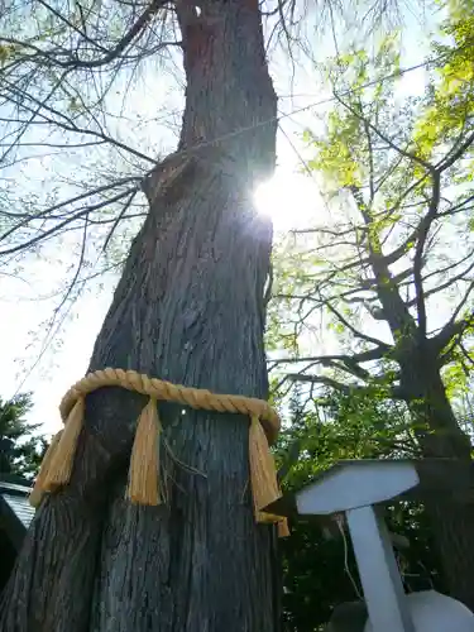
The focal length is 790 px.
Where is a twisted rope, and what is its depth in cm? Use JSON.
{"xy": [152, 431], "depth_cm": 358.1}
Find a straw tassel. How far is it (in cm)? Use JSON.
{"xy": [145, 458], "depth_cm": 350.6}
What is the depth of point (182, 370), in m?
3.940
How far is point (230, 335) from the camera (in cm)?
420.8
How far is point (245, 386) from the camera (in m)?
4.067
